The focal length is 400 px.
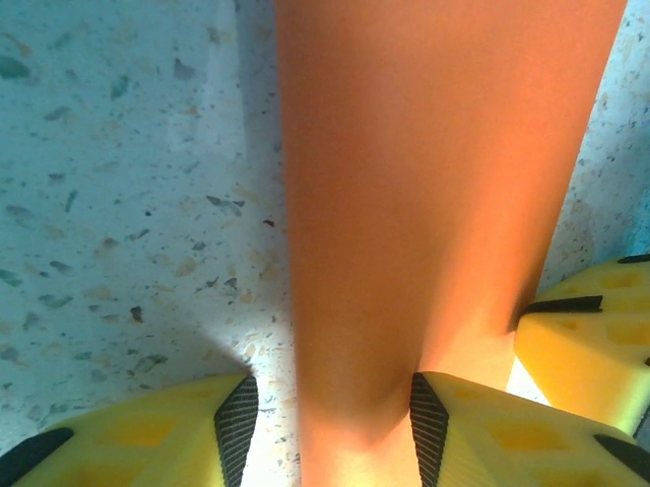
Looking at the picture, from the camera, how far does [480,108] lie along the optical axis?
7.9 cm

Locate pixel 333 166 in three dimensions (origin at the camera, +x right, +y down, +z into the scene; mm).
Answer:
(2, -14, 70)

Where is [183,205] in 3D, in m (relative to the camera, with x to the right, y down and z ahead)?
(-0.024, -0.006, 0.067)

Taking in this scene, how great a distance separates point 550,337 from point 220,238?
9.5 centimetres

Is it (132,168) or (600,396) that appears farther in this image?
(600,396)

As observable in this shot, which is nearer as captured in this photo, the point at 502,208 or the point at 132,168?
the point at 132,168

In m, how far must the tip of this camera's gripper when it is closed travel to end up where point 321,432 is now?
0.02

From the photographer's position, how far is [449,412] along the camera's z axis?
0.227 feet

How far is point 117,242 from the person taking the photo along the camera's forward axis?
6.5 centimetres

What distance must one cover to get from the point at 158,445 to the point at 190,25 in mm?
62

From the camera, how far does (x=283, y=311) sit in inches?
3.41

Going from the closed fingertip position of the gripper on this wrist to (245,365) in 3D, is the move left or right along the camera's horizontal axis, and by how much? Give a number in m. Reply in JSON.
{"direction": "left", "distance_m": 0.019}

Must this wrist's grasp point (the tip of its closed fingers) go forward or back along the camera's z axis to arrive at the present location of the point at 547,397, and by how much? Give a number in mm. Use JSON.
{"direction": "forward", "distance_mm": 20}

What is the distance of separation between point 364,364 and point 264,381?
0.02m

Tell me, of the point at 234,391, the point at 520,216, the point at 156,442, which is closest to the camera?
the point at 156,442

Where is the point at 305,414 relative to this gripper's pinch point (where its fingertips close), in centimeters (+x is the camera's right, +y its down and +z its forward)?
(-0.6, 1.0, 0.9)

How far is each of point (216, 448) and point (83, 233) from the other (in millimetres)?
45

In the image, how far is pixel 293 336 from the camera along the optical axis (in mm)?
91

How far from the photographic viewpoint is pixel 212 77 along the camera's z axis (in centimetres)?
6.1

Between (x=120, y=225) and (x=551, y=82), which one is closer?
(x=120, y=225)

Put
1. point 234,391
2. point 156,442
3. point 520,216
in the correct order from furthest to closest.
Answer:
point 520,216 → point 234,391 → point 156,442

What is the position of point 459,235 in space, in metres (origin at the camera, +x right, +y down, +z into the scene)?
(0.031, -0.002, 0.091)

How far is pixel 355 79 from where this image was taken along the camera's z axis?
65 mm

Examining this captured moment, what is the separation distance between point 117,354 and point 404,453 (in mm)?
88

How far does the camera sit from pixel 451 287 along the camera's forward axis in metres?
0.10

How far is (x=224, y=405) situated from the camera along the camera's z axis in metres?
0.08
